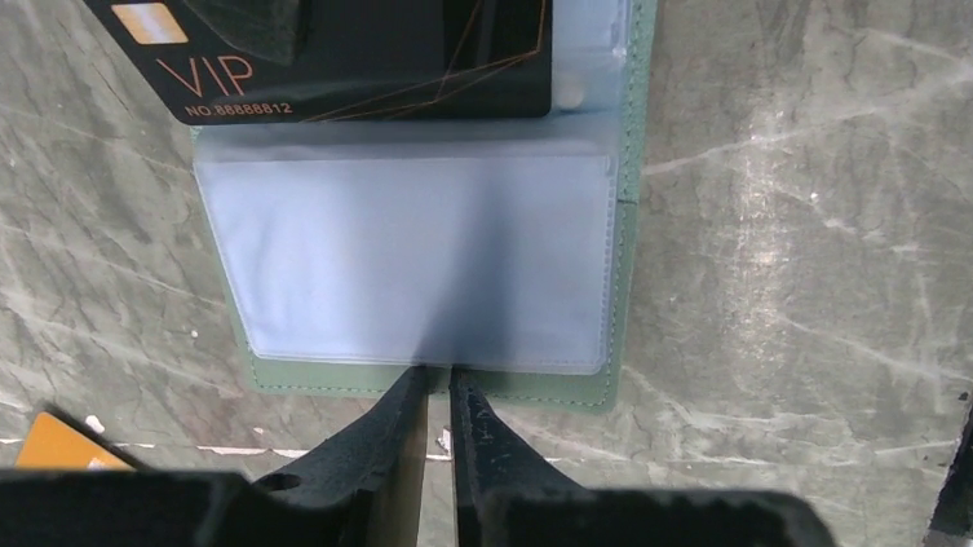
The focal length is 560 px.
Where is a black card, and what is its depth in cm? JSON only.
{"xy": [244, 61], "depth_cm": 10.7}
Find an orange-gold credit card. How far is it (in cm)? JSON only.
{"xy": [58, 449], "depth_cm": 19.1}
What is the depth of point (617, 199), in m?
0.123
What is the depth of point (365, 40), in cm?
10.2
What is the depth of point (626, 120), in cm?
11.8
